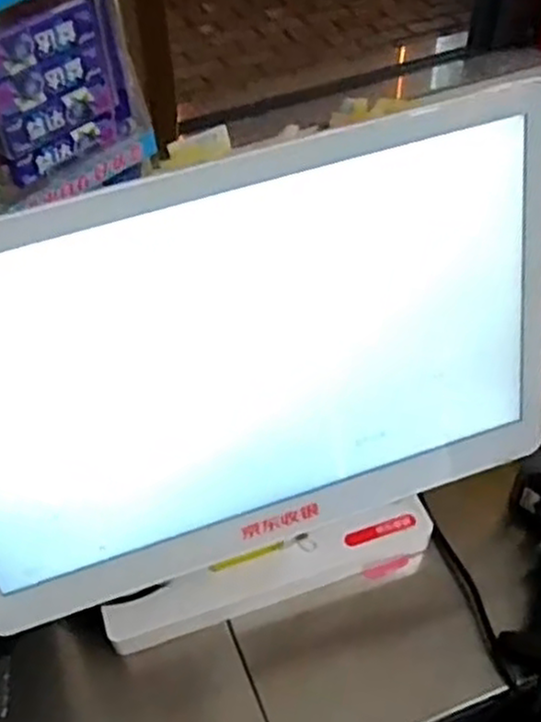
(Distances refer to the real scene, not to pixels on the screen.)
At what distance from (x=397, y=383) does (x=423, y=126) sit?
0.147m

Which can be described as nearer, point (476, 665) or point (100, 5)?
point (100, 5)

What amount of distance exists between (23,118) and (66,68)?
3.8cm

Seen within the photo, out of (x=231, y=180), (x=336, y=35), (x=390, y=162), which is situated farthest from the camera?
(x=336, y=35)

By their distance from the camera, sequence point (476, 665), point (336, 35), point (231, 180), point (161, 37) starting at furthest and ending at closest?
point (336, 35) > point (161, 37) > point (476, 665) > point (231, 180)

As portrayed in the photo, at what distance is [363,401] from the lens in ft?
1.473

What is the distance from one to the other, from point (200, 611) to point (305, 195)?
30.1cm

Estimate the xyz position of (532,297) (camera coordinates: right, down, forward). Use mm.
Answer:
(154, -37, 444)

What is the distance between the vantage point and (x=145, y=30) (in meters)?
1.781

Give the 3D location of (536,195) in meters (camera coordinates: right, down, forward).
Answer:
(0.146, -0.090, 0.417)

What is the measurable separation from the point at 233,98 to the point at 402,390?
5.601ft

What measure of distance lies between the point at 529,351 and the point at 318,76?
73.91 inches

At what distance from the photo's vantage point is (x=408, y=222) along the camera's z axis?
428 mm

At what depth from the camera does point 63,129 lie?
439mm

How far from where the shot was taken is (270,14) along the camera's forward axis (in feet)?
8.872

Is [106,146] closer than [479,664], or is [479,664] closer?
[106,146]

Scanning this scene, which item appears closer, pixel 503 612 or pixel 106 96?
pixel 106 96

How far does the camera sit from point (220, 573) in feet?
1.735

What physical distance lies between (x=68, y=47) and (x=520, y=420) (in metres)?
0.353

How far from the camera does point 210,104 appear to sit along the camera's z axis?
78.50 inches

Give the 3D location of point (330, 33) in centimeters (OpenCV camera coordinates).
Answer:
(19.9, -110.0, 255.1)

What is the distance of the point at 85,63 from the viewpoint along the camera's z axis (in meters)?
0.427

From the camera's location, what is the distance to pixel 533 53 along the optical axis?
8.004 feet
